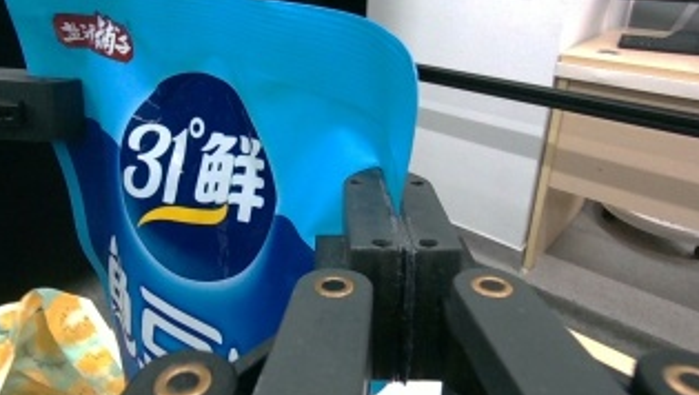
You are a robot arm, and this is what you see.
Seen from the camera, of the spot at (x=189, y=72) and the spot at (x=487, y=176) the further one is the spot at (x=487, y=176).
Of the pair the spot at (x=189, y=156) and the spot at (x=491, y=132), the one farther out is the spot at (x=491, y=132).
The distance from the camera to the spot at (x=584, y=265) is 170.9 centimeters.
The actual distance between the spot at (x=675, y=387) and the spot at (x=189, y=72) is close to 15.2 centimeters.
